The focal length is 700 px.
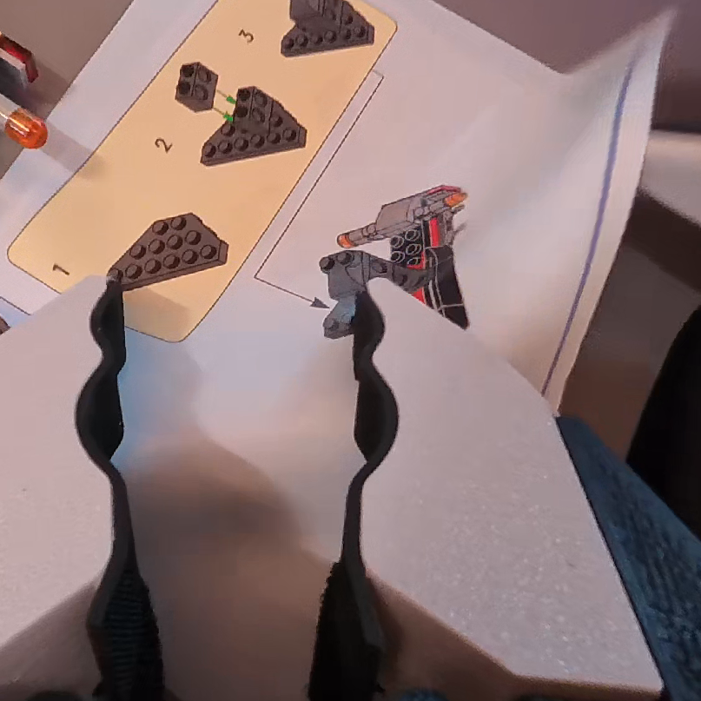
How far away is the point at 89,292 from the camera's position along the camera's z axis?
113 millimetres

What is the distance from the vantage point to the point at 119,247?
0.481 feet

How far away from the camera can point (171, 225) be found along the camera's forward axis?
6.01 inches

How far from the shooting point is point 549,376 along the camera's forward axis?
0.556ft

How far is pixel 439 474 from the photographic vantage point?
86 millimetres

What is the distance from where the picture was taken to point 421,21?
0.646 ft

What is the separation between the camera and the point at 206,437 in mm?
142

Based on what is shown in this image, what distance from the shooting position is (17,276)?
0.448ft

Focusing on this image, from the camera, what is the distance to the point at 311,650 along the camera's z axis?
138 mm
